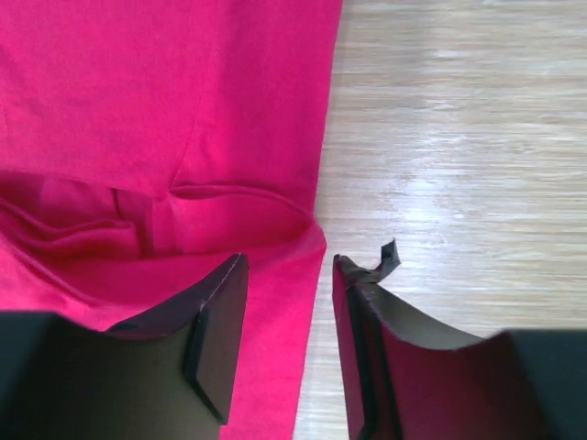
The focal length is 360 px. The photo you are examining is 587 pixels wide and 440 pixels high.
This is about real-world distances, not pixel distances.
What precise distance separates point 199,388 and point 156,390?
0.055ft

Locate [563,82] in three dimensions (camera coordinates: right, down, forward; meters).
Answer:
(0.130, -0.066, 0.172)

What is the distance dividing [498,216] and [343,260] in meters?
0.109

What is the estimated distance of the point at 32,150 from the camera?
0.182 m

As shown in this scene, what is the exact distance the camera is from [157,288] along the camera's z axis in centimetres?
19.5

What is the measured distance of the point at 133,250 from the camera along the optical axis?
0.649ft

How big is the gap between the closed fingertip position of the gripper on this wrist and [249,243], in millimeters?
49

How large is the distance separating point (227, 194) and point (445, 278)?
0.430ft

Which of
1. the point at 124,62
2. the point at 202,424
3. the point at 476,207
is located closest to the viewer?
the point at 202,424

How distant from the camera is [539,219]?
0.192m

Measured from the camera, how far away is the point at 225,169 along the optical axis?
18.3cm

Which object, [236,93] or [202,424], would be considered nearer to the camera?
[202,424]

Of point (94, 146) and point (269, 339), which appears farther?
point (269, 339)

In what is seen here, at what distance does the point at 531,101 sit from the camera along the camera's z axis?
17.5 centimetres

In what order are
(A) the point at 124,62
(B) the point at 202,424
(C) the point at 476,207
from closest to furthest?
(B) the point at 202,424, (A) the point at 124,62, (C) the point at 476,207

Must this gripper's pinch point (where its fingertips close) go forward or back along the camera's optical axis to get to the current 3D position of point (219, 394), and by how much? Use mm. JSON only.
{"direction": "back", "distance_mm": 57}

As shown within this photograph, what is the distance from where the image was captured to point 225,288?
10.1 centimetres

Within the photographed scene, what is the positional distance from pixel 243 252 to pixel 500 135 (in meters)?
0.146

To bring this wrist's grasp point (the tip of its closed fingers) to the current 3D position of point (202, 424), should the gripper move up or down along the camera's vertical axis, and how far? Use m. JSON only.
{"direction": "down", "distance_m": 0.030}

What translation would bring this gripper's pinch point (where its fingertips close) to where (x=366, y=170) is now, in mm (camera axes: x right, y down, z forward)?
(40, -44, 40)

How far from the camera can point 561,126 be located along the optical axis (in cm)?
17.8

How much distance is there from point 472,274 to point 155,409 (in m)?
0.191

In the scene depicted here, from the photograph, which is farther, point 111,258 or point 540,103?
point 111,258

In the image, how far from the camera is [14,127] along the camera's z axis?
18.0cm

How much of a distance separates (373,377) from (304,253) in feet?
0.407

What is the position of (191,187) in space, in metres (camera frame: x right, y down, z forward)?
(-0.053, -0.017, 0.185)

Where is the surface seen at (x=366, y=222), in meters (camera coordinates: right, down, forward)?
(0.039, 0.002, 0.198)
